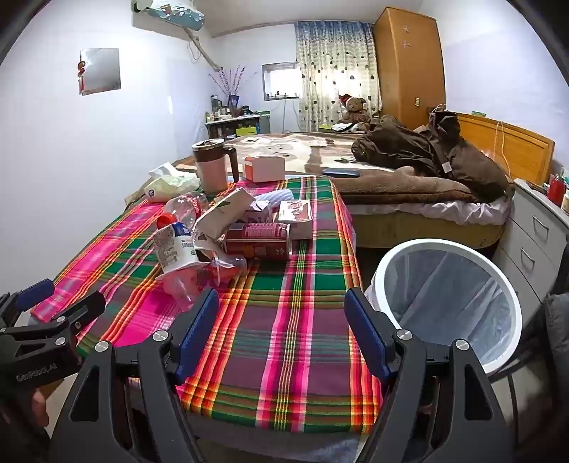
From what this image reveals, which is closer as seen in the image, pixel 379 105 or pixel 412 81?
pixel 412 81

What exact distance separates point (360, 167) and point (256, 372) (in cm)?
91.4

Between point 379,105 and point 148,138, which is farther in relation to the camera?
point 379,105

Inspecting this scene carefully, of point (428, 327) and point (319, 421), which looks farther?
point (428, 327)

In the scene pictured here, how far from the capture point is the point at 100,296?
118mm

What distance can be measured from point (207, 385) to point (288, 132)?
286.7cm

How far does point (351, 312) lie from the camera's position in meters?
0.097

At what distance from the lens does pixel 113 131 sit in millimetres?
1089

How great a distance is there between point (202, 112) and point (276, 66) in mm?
1113

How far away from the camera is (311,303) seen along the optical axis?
22.8 centimetres

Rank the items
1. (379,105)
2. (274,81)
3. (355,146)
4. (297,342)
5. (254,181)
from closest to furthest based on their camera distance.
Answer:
1. (297,342)
2. (254,181)
3. (355,146)
4. (379,105)
5. (274,81)

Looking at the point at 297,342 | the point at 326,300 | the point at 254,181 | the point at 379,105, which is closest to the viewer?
the point at 297,342

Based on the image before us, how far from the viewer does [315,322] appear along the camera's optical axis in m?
0.206

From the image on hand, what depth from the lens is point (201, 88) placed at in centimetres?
207.4

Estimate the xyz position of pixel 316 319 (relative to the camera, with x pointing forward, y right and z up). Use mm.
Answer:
(210, 39, -84)

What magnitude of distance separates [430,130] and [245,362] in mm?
1076

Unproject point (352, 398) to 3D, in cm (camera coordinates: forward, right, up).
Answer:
(13.4, 6.0, -13.0)

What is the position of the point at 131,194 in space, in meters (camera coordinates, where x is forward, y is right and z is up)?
(1.394, -1.136, 0.326)

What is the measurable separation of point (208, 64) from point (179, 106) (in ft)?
3.059

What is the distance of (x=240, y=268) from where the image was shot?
0.871 feet

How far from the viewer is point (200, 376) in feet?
0.521

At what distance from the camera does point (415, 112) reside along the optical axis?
1.525m

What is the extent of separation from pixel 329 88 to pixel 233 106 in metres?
1.252
